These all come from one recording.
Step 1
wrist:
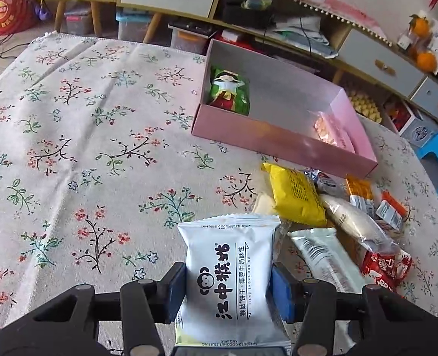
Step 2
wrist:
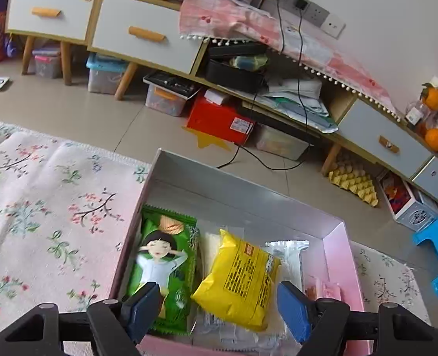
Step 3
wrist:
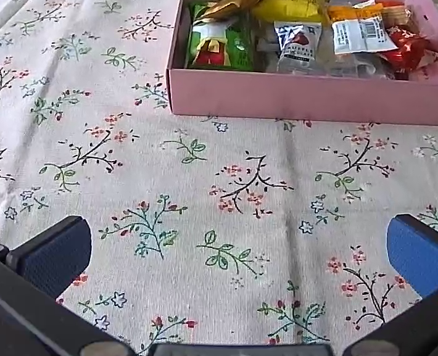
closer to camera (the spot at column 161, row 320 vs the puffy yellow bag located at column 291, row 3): The spot at column 161, row 320
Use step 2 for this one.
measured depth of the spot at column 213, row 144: 1.033 metres
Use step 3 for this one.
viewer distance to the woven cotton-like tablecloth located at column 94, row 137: 0.342 metres
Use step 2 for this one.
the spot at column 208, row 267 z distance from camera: 0.238 metres
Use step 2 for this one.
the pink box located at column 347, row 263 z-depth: 0.316 metres
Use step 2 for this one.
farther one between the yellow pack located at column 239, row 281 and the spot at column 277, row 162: The spot at column 277, row 162
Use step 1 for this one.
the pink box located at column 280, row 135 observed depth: 0.319 metres
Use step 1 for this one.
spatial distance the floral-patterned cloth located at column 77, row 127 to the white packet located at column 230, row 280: 0.253 metres
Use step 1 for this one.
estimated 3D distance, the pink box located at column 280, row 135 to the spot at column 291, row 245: 0.128 metres
